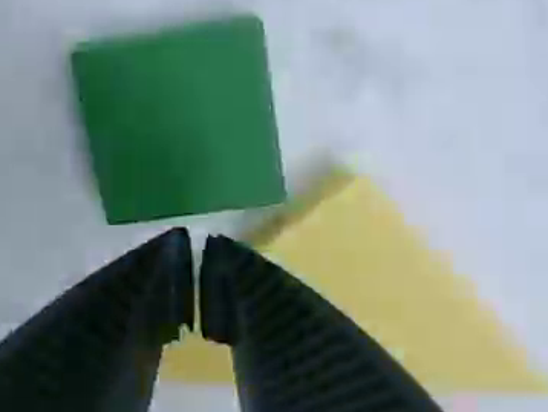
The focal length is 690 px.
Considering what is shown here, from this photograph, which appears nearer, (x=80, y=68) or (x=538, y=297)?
(x=80, y=68)

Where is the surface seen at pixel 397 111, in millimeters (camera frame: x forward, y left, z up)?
(137, -24, 19)

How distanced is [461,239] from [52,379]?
0.301 feet

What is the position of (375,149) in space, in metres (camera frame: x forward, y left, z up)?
(0.140, -0.021, 0.011)

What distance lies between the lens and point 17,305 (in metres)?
0.151

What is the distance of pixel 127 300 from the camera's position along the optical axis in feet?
0.353

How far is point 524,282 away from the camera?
0.155 meters

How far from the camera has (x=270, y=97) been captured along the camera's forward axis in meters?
0.132

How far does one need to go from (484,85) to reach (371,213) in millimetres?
34

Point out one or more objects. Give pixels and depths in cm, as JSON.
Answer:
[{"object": "green square", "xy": [178, 114], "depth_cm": 13.2}]

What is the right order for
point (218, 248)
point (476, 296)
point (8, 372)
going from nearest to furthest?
1. point (8, 372)
2. point (218, 248)
3. point (476, 296)

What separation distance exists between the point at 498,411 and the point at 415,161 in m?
0.067

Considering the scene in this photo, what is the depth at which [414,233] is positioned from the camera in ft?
0.485

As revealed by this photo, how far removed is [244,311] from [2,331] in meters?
0.072

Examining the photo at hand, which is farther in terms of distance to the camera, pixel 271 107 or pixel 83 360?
pixel 271 107

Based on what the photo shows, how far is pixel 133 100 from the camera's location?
13.1 cm

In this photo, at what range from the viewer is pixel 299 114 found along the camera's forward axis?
136 mm

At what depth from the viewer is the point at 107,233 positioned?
0.145 metres
